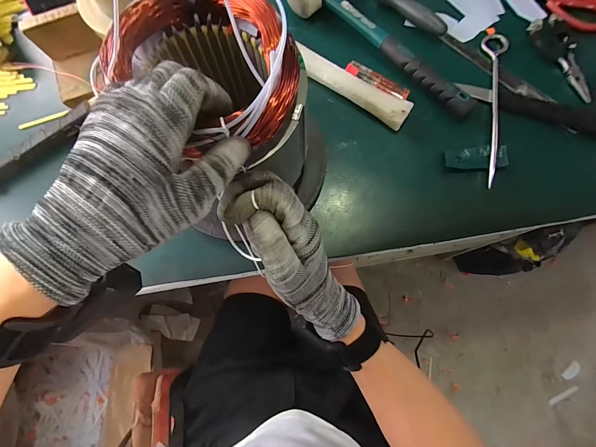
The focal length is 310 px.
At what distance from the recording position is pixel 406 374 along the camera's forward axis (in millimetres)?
279

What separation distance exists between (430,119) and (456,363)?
0.90 m

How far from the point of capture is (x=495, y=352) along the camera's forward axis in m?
1.02

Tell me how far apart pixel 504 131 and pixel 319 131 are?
222mm

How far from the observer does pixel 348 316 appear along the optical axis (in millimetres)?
261

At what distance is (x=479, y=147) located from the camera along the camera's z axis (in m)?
0.38

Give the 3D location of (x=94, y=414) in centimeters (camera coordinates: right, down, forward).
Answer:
(-53.2, 50.0, 78.4)

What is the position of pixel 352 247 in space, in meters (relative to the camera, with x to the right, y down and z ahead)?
(0.067, 0.029, 0.369)

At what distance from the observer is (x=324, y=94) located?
1.326 feet

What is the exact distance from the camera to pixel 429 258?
1.04 m

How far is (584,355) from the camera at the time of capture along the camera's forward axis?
3.131 feet

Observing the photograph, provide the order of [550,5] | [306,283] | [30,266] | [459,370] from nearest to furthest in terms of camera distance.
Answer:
[30,266] < [306,283] < [550,5] < [459,370]

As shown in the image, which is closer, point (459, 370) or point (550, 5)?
point (550, 5)

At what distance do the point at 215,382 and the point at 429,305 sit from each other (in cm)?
81.2

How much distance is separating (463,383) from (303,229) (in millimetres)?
1041

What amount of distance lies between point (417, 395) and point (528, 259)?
0.68 m

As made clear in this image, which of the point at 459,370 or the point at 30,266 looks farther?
the point at 459,370

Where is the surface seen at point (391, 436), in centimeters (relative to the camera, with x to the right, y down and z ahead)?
(8.8, 20.1, 28.2)

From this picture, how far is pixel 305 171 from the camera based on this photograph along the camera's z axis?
37.3cm

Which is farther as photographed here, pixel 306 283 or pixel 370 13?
pixel 370 13

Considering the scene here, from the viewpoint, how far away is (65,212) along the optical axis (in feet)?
0.50

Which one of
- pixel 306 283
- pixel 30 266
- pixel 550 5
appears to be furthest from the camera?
pixel 550 5

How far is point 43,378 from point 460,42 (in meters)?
1.18
